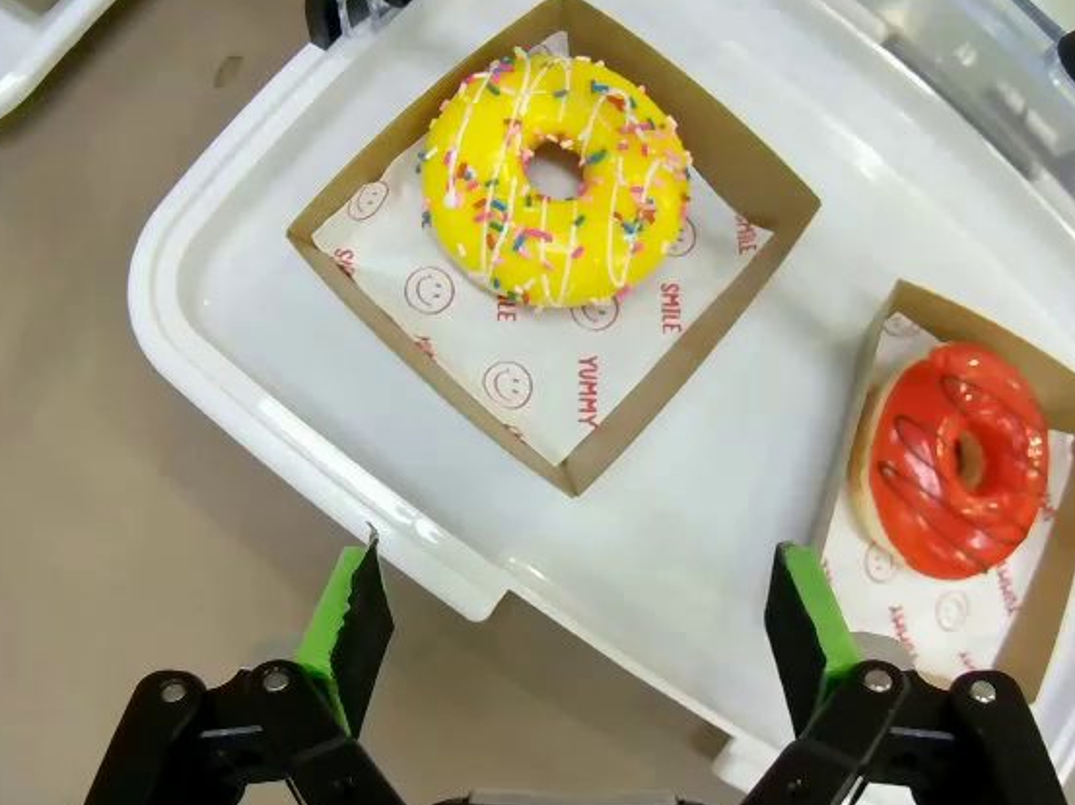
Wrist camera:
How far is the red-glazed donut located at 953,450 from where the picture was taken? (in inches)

That's 9.1 in.

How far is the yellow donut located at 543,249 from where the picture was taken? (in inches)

That's 8.7 in.

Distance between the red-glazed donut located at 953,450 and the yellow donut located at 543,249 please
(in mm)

Best guess: 165 mm.

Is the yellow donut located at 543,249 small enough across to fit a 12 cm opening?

Yes.

